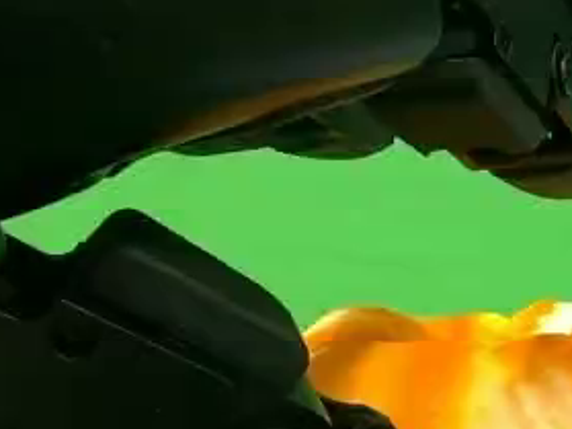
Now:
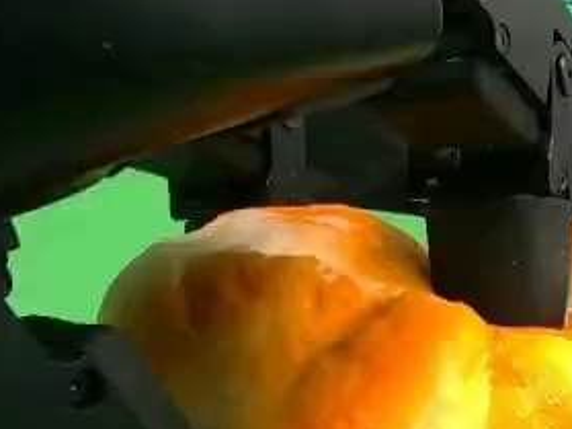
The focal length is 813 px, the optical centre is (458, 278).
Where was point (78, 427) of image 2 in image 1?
on the gripper
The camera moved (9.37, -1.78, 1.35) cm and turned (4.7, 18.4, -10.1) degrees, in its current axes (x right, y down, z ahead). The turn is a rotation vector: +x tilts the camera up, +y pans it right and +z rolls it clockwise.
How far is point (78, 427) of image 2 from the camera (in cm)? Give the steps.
In image 1: it moves with the camera, so can't triangulate
Estimated depth: about 7.8 cm
